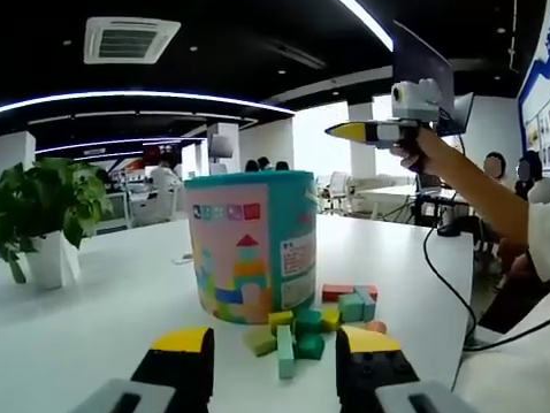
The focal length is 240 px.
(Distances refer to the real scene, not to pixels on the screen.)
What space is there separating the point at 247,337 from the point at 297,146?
5961 millimetres

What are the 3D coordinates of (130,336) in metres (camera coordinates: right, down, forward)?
(-0.200, 0.176, 0.256)

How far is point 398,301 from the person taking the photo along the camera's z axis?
0.333m

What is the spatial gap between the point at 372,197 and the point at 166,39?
8.990ft

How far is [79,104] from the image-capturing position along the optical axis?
3404 mm

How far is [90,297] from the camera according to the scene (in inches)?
13.76

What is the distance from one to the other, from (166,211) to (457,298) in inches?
114.67

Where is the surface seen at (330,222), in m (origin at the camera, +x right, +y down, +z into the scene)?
(0.226, 0.064, 0.966)

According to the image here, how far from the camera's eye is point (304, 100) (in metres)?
5.563

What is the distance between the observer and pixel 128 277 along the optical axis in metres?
0.459

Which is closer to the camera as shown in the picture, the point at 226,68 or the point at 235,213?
the point at 235,213

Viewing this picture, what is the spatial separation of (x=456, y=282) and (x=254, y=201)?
1.366ft

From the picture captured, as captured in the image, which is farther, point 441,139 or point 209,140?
point 209,140

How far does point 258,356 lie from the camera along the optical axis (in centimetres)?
24.0

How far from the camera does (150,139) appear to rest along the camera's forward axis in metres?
6.166

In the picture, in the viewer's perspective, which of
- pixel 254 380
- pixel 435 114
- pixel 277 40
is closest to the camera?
pixel 254 380

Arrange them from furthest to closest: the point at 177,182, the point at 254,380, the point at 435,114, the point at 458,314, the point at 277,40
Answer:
the point at 277,40, the point at 177,182, the point at 435,114, the point at 458,314, the point at 254,380

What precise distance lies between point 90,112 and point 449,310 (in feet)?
19.955

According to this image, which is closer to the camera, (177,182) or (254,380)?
(254,380)

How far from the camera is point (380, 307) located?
0.325 meters

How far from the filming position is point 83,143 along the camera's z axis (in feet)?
16.114

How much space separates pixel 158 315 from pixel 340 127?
0.396m

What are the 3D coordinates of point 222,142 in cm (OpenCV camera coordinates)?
(-81.9, -102.7, 369.3)
